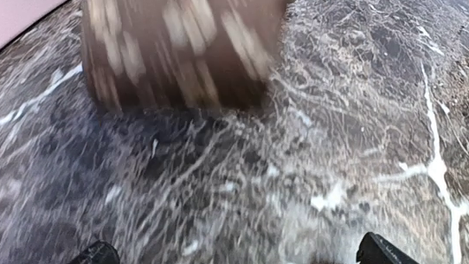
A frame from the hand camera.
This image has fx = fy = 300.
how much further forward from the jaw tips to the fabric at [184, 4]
Approximately 0.8 cm
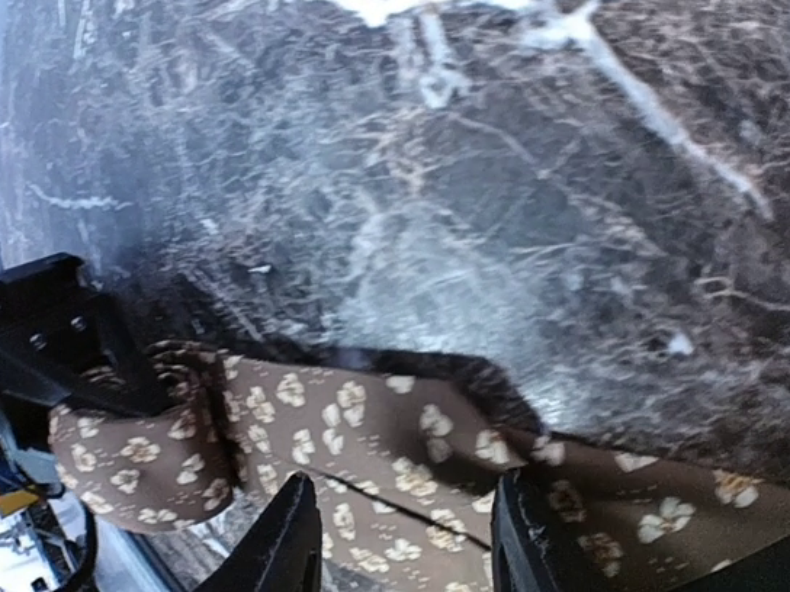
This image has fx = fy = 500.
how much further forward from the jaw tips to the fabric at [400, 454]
Approximately 1.4 cm
